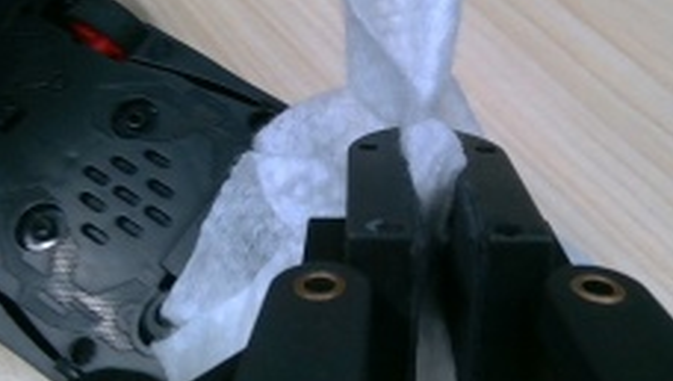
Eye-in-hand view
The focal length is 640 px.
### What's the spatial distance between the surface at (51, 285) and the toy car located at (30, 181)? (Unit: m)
0.022

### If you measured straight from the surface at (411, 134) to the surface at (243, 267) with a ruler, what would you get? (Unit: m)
0.031

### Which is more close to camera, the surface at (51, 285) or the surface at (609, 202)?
surface at (51, 285)

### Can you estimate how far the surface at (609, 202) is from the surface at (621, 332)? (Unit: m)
0.116

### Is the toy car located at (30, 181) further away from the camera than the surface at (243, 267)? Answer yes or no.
yes

